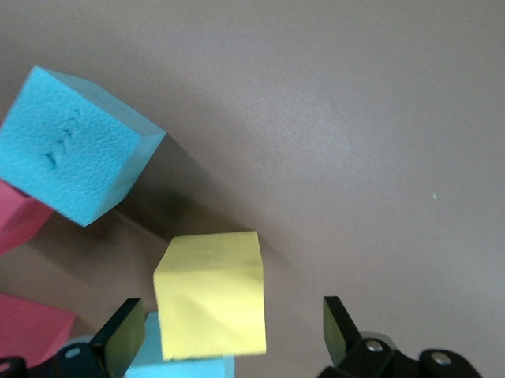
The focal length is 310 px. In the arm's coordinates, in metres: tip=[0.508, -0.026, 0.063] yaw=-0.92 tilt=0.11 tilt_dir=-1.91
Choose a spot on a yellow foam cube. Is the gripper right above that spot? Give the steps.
Yellow foam cube: at (211, 294)
Going straight down, the gripper lands at: (234, 293)
Gap right in the image ≈ -0.013 m
Gap up in the image ≈ 0.000 m
Image right, in the arm's axes = (cos(yaw), sin(yaw)) = (cos(-0.92), sin(-0.92)) = (0.606, -0.796)
Image up, in the arm's axes = (-sin(yaw), cos(yaw)) = (0.796, 0.606)
Move = gap right × image right + gap up × image up = -0.013 × (0.606, -0.796) + 0.000 × (0.796, 0.606) = (-0.008, 0.010) m
Target = tip + move = (0.508, -0.026) + (-0.008, 0.010) = (0.500, -0.016) m
Length of the move = √((-0.008)² + 0.010²) = 0.013 m
Lined up (within 0.02 m)? 0.013 < 0.02, so yes
